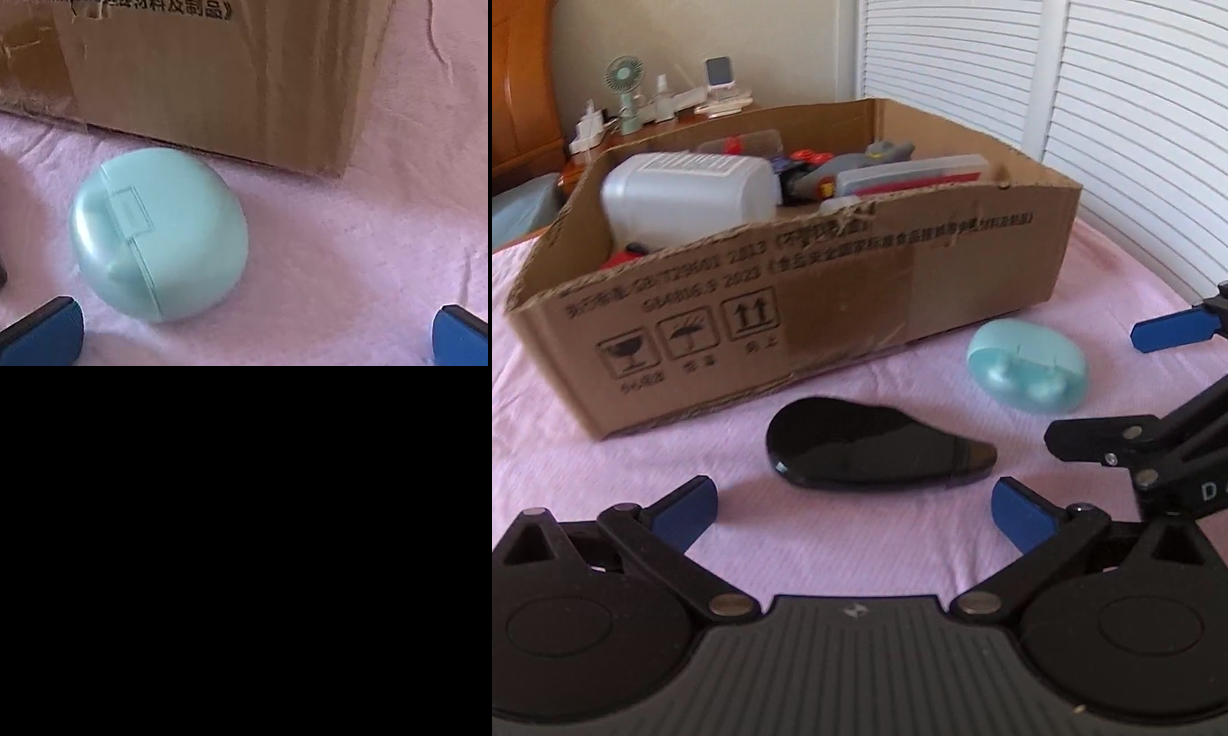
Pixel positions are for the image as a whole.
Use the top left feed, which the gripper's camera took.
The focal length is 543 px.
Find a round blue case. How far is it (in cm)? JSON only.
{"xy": [158, 232], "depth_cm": 14.5}
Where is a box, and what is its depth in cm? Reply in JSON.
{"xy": [170, 24], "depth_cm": 14.7}
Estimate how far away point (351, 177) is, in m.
0.19
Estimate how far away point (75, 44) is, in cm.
16.4
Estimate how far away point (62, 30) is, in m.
0.16
